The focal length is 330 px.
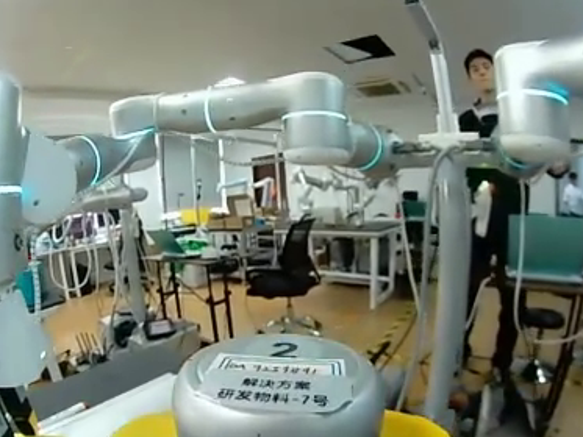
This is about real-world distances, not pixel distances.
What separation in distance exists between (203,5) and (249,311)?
110.11 inches

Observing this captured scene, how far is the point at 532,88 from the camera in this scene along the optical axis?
1.180 feet

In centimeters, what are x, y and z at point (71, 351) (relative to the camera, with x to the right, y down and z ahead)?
(-177.0, 99.3, 205.1)

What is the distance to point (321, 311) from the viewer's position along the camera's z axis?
3.024 m

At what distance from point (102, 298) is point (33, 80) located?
2.760 meters

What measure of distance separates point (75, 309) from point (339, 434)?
4.171 meters

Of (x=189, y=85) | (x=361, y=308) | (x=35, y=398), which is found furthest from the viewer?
(x=189, y=85)

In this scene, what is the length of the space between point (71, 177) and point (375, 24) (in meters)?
2.958

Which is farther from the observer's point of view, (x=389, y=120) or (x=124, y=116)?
(x=389, y=120)

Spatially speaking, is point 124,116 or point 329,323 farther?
point 329,323

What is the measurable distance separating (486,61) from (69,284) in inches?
202.36

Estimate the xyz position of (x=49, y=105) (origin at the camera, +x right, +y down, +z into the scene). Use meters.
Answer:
(-2.785, -1.469, 2.961)

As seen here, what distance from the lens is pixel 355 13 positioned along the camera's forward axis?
2378 mm

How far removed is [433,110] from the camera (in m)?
4.462

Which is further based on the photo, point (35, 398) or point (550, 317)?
point (550, 317)

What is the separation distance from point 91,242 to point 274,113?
4.364 m

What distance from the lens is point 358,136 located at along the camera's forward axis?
0.700m

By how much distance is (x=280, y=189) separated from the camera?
5.135 m

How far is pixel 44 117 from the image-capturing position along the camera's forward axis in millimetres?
3199

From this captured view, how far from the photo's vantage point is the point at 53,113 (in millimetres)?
3203

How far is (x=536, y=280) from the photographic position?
3.343ft

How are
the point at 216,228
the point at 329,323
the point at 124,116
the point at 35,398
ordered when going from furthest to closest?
the point at 216,228 → the point at 329,323 → the point at 124,116 → the point at 35,398

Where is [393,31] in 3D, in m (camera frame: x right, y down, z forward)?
(0.935, -1.792, 2.656)
